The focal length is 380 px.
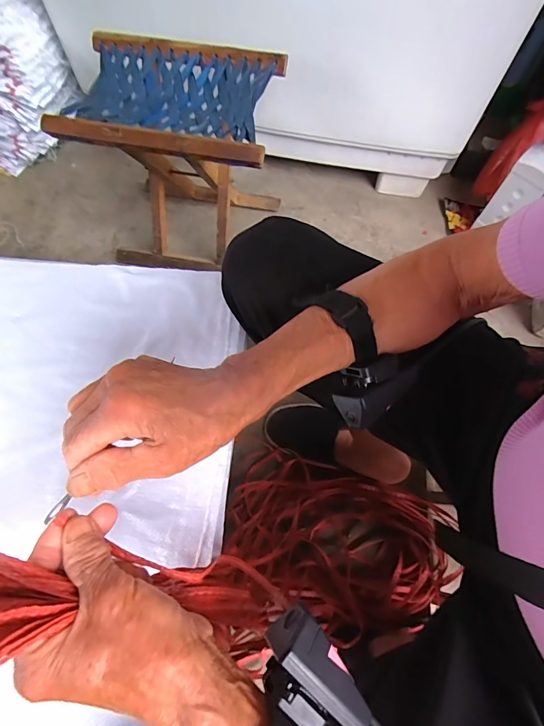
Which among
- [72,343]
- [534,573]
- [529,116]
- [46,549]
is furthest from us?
[529,116]

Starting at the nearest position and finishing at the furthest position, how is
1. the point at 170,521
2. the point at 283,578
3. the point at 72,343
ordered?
the point at 170,521 < the point at 72,343 < the point at 283,578

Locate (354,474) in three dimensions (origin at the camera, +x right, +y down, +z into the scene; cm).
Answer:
(13.2, 17.8, 61.0)

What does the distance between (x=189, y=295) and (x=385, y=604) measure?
500 mm

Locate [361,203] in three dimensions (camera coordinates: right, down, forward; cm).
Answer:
(19.5, -34.8, 83.7)

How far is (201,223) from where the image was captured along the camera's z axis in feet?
2.712

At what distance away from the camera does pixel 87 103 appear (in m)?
0.570

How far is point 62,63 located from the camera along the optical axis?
0.787 meters

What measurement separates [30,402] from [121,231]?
0.533 m

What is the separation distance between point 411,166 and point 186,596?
82.3 cm

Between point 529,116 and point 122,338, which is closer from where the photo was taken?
point 122,338

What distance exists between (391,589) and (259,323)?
452 millimetres

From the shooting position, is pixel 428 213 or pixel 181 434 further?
pixel 428 213

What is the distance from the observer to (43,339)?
0.434 m

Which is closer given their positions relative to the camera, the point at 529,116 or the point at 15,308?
the point at 15,308

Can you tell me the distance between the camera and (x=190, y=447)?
0.230 m

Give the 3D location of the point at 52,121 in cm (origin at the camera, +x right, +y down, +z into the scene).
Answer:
(-30.9, -33.9, 53.8)

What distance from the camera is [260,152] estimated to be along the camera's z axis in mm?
506

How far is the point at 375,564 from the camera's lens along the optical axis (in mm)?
580

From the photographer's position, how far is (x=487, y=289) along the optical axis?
291 mm

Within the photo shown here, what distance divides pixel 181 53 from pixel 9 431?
597 mm

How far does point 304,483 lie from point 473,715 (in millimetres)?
355

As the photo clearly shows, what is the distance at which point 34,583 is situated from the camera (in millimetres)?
189
